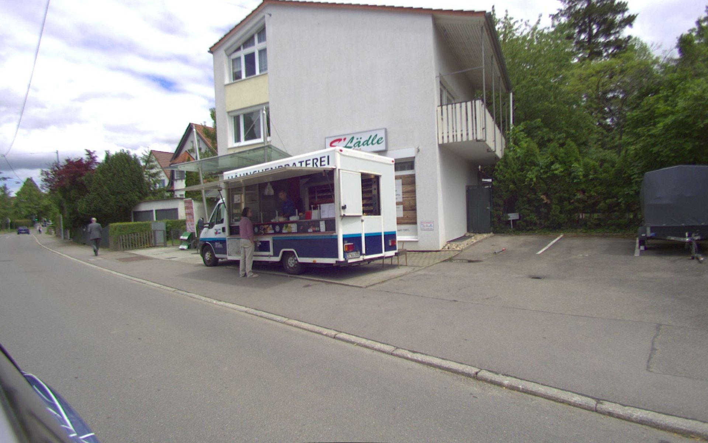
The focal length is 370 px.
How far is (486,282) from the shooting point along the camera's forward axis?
738 centimetres

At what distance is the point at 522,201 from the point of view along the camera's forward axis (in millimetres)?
14793

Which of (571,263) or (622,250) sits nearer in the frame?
(571,263)

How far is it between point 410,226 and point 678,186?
6979 millimetres

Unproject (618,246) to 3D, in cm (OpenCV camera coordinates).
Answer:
(801, 75, 1093)

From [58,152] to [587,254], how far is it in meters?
42.6

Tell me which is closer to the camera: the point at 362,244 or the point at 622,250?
the point at 362,244

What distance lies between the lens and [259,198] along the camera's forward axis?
33.5 ft

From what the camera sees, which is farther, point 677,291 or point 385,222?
point 385,222

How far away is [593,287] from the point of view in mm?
6486

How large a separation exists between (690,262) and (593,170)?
6124 millimetres

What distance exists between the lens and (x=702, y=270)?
709 centimetres

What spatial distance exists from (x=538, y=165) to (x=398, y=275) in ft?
30.5

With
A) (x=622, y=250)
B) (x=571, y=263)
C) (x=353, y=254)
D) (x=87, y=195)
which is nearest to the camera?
(x=353, y=254)

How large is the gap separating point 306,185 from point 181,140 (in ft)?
99.0

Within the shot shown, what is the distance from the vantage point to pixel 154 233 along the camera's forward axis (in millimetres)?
19356

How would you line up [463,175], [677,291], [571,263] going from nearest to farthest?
[677,291]
[571,263]
[463,175]

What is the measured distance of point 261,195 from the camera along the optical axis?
10347 mm

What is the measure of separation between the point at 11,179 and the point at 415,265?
73.3 meters

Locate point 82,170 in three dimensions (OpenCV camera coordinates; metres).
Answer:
(-17.09, -3.13, 23.66)

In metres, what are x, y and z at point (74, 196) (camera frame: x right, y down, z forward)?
(-17.79, -1.50, 23.91)

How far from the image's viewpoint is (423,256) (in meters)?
11.6

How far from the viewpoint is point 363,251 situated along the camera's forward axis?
26.9 ft
